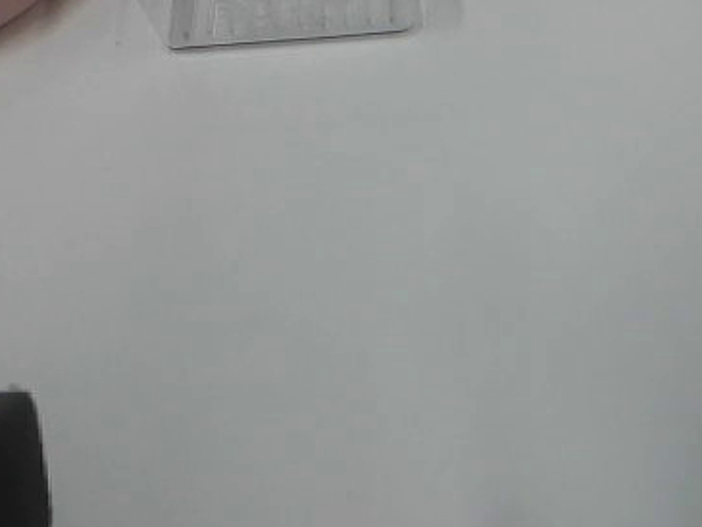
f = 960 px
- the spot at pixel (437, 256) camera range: 0.371 meters
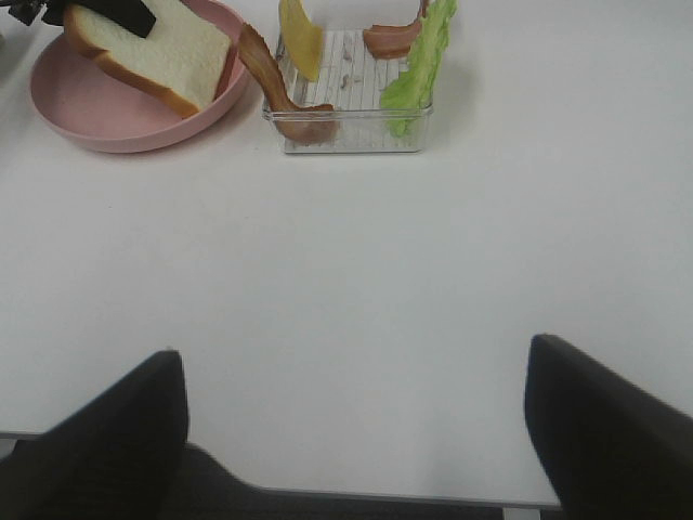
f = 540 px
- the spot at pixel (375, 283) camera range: 0.372 meters
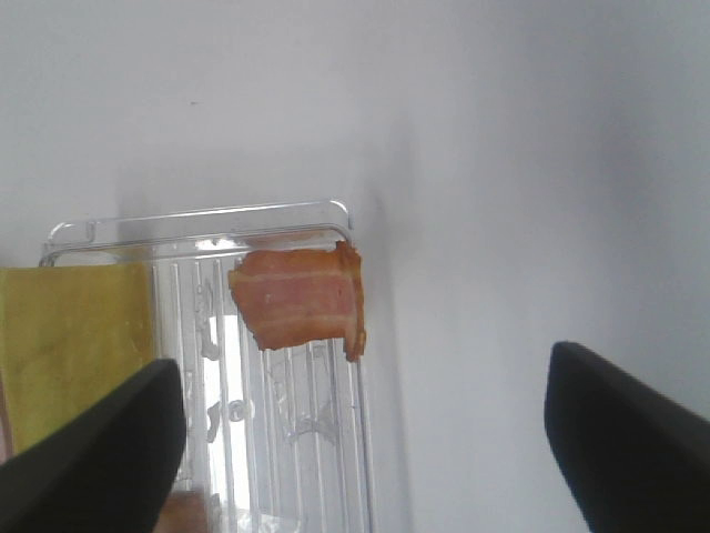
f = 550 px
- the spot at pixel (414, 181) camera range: 0.274 meters
